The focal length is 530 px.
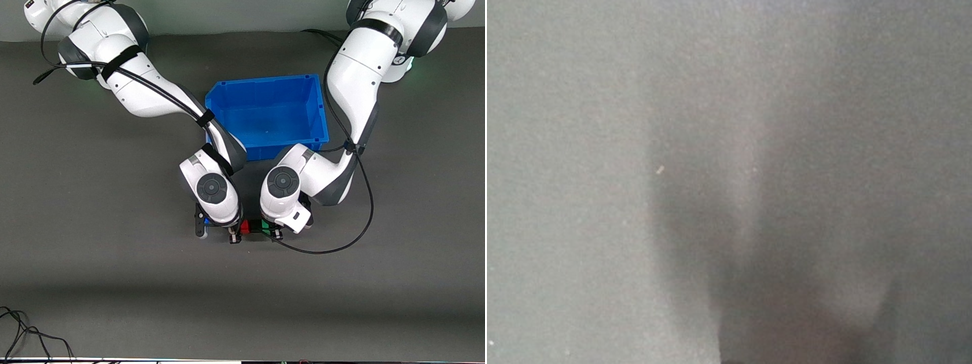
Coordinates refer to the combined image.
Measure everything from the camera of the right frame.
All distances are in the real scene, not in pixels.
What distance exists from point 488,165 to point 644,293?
58mm

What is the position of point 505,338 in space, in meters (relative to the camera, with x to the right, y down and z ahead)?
(-0.069, 0.049, 0.175)

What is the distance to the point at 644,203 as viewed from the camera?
0.16 m

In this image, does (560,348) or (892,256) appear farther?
(560,348)

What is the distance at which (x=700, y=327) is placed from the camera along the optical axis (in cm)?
16.1

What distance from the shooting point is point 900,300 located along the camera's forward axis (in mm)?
147

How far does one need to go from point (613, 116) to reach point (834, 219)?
68 millimetres

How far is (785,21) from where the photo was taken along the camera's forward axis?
0.14m

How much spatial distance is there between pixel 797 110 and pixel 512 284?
0.335 feet

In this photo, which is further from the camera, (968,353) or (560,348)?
(560,348)

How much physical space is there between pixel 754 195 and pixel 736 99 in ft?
0.09

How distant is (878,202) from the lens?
144mm

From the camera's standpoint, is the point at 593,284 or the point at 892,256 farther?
the point at 593,284

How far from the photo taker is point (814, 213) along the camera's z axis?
0.15 metres

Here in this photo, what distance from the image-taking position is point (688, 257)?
158 mm

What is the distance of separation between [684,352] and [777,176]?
0.06 meters

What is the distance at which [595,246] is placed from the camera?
0.537 feet

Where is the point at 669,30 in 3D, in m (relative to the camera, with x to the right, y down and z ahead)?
(-0.016, -0.040, 0.149)

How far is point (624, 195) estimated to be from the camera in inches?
6.27

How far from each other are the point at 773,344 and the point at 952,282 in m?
0.06

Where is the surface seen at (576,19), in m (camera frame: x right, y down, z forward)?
(-0.040, -0.044, 0.154)
